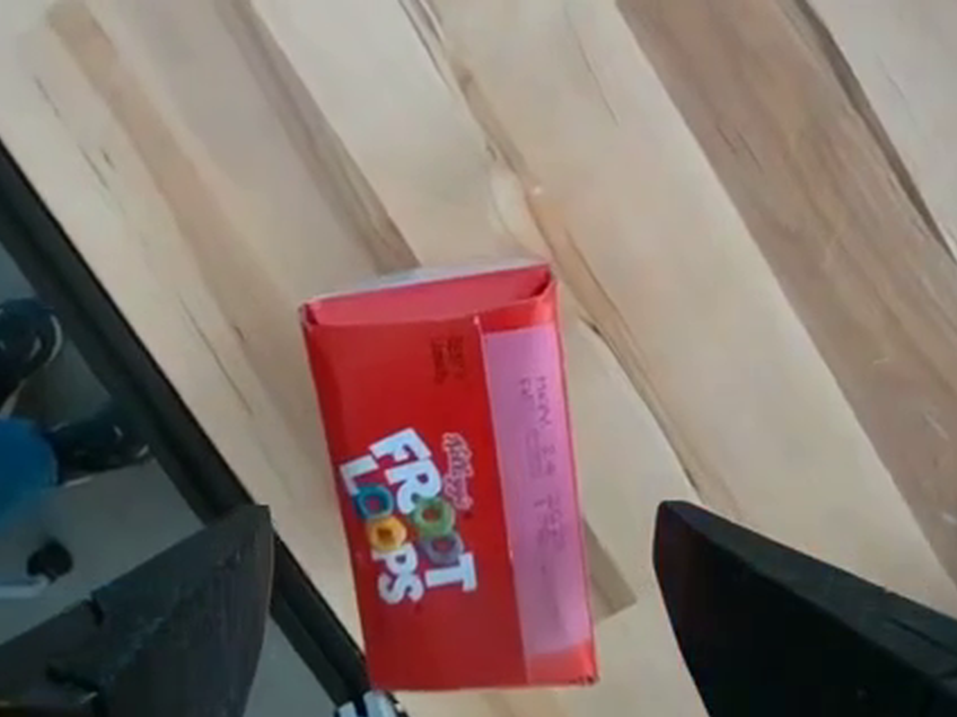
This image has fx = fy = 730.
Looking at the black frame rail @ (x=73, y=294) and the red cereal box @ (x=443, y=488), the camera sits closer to the red cereal box.
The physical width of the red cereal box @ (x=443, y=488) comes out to 39 millimeters.
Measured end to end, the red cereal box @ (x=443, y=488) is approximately 69 millimeters.
